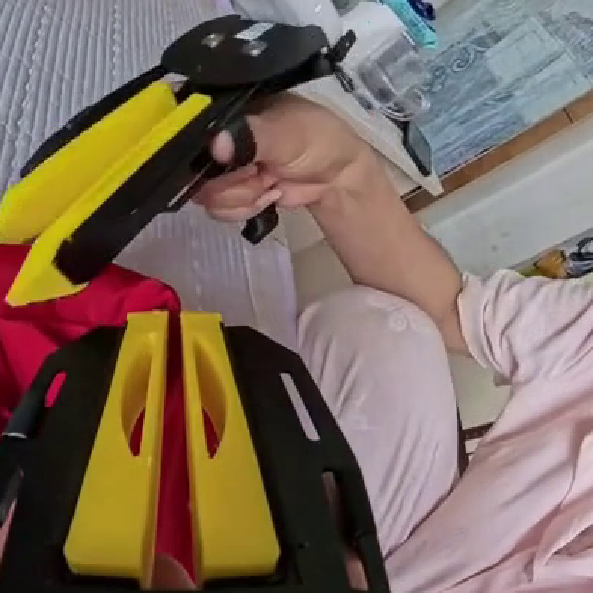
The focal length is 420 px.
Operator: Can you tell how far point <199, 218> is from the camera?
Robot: 322 mm
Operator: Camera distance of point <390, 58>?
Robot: 715 mm
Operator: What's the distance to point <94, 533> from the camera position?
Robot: 58 mm
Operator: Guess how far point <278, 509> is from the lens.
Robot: 71 mm
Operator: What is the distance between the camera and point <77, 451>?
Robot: 70 mm
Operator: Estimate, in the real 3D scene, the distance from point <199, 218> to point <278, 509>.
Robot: 279 mm
